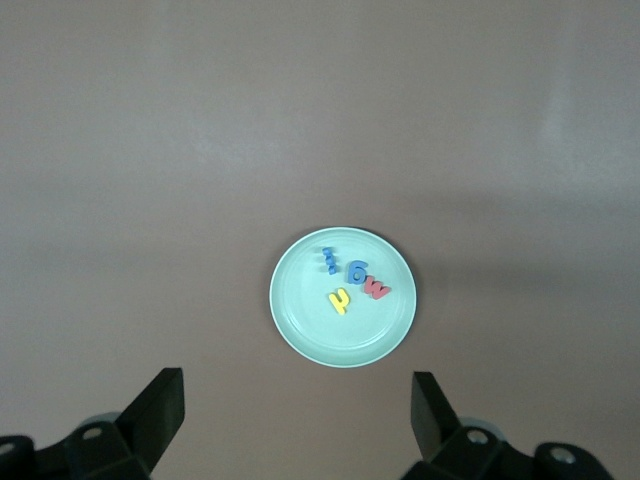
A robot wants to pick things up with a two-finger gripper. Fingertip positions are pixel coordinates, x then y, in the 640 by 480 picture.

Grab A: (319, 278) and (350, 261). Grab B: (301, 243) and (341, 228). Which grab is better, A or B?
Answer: A

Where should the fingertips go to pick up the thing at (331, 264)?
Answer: [[318, 265], [342, 257]]

